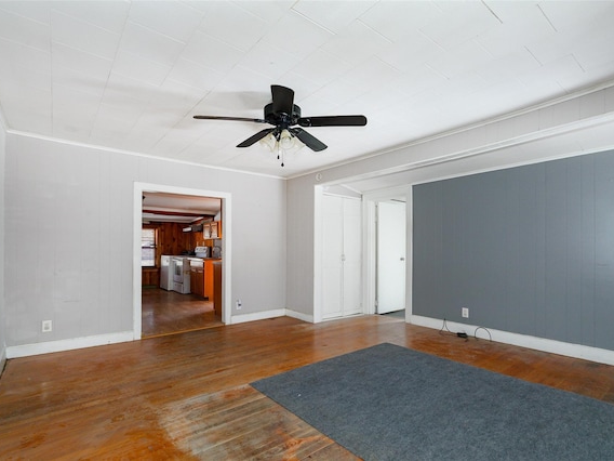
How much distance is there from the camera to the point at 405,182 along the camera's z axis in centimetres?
535

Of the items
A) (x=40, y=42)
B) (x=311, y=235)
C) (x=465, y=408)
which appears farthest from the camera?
(x=311, y=235)

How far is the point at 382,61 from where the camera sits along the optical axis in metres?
2.25

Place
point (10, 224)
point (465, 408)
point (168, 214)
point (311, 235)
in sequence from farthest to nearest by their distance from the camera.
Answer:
point (168, 214), point (311, 235), point (10, 224), point (465, 408)

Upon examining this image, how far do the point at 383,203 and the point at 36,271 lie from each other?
505cm

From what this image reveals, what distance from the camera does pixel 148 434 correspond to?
2195 mm

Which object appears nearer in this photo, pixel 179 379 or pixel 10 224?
pixel 179 379

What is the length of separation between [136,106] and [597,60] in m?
3.48

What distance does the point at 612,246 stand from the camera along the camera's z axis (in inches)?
135

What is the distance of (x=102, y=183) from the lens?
4233mm

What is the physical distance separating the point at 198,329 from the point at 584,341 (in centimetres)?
470

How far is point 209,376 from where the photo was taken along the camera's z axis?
3.15 meters

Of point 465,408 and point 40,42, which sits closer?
point 40,42

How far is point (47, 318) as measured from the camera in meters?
3.83

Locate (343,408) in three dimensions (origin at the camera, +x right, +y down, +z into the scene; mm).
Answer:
(268, 1308, 2504)

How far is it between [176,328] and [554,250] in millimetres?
4964

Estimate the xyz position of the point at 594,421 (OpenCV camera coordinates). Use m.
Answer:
(1.97, 1.31, 2.31)

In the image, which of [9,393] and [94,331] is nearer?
[9,393]

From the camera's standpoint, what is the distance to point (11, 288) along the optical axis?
12.0 ft

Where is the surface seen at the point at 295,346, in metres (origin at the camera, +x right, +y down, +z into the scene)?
(-0.13, 1.38, 4.07)

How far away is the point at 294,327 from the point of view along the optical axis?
504 cm

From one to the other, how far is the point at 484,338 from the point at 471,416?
2.28 m

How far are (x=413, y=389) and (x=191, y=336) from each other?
295 cm
